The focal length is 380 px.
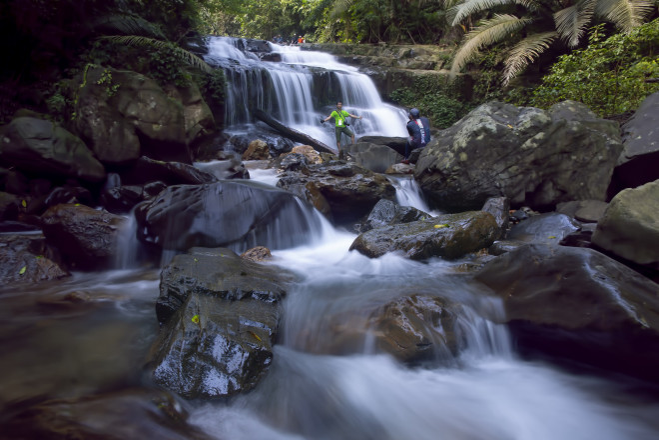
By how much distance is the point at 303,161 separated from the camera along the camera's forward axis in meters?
8.75

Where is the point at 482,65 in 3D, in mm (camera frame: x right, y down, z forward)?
(5879, -5918, 14594)

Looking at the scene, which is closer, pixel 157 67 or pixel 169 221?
pixel 169 221

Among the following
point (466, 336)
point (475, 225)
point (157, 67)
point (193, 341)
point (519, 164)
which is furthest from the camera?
point (157, 67)

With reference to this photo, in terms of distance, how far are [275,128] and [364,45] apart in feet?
32.8

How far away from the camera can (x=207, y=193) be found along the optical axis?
18.0 ft

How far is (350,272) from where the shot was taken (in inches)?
189

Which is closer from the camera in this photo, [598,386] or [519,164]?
[598,386]

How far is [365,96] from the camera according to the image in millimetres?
14750

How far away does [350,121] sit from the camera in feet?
42.0

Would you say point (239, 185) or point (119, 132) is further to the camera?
point (119, 132)

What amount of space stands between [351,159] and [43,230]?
647 cm

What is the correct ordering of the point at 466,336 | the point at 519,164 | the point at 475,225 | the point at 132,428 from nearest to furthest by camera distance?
the point at 132,428 < the point at 466,336 < the point at 475,225 < the point at 519,164

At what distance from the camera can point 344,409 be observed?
2762mm

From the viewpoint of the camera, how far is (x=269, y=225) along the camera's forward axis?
18.6ft

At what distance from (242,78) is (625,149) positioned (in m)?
10.0

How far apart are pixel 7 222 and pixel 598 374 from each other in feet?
24.5

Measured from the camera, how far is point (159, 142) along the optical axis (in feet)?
23.9

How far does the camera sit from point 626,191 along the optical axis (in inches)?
137

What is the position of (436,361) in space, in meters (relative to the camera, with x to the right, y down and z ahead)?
(0.87, 1.15, 3.09)

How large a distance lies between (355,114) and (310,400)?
11848mm

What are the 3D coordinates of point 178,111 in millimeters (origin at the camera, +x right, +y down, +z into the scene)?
(-2993, -2143, 7527)

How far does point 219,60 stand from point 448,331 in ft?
40.5
